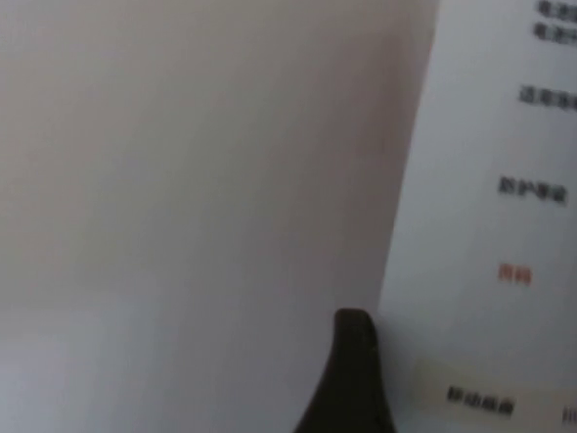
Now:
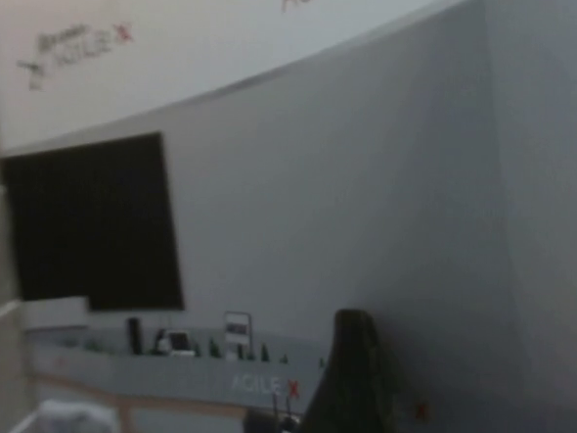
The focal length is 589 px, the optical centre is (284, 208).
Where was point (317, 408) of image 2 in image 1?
on the gripper
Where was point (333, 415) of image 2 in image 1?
on the gripper
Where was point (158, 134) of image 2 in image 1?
out of view
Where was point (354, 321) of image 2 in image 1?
on the gripper
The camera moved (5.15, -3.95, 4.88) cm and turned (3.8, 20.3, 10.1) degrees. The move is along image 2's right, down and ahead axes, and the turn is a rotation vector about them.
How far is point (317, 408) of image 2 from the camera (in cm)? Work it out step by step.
In image 1: it moves with the camera, so can't triangulate
Estimated depth ≈ 7.8 cm
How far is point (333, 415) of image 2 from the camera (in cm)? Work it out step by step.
In image 1: it moves with the camera, so can't triangulate
Estimated depth ≈ 7.6 cm
